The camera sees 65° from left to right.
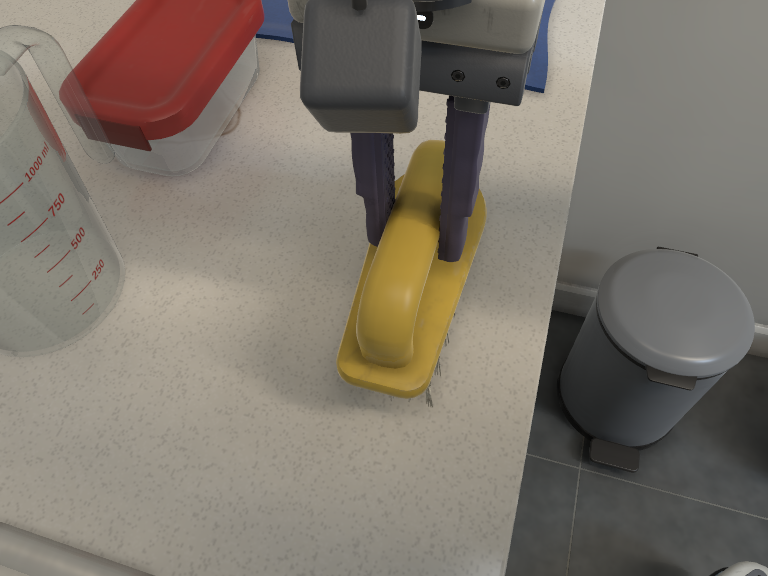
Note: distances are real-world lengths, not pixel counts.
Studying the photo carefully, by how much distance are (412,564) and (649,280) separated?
84.4 centimetres

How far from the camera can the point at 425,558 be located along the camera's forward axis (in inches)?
11.92

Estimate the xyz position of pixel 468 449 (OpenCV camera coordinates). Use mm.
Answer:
(46, 88, 333)

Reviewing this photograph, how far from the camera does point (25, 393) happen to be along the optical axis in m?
0.362

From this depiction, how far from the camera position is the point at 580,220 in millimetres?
1190

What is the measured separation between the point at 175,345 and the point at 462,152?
22.7cm

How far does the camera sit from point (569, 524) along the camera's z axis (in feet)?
3.836

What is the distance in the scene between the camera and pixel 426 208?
29.3cm

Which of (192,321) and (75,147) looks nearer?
(192,321)

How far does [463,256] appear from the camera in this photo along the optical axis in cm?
33.6

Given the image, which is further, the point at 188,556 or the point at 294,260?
the point at 294,260

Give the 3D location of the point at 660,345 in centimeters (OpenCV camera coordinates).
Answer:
(43.5, 9.1, 95.7)

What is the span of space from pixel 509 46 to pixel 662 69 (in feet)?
2.724

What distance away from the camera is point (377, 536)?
1.015 feet

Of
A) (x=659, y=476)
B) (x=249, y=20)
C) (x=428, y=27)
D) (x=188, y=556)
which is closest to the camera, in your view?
(x=428, y=27)

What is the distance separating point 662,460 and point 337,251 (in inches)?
42.49

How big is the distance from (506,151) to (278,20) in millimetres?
258

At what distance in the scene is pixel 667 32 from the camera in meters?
0.844

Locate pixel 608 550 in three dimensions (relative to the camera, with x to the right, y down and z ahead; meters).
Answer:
(0.422, 0.493, 1.141)

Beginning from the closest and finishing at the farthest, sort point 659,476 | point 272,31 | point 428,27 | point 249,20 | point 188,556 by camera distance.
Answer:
point 428,27 < point 188,556 < point 249,20 < point 272,31 < point 659,476

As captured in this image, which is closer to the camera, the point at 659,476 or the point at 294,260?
the point at 294,260

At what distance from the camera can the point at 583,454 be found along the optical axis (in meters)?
1.243

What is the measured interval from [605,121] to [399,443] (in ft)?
2.706
